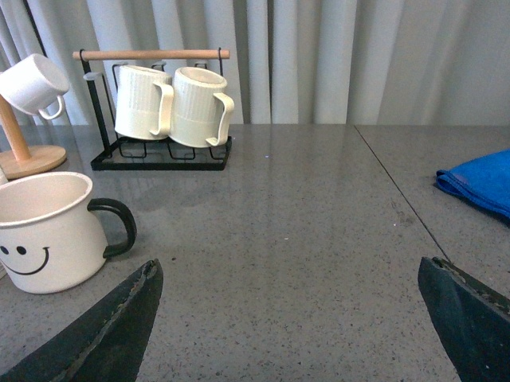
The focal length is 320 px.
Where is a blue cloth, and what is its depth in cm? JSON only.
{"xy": [478, 184], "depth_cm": 41.8}
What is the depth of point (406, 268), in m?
0.314
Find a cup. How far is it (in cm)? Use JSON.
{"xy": [48, 231], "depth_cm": 25.7}
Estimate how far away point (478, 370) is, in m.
0.077
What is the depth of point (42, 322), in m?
0.264
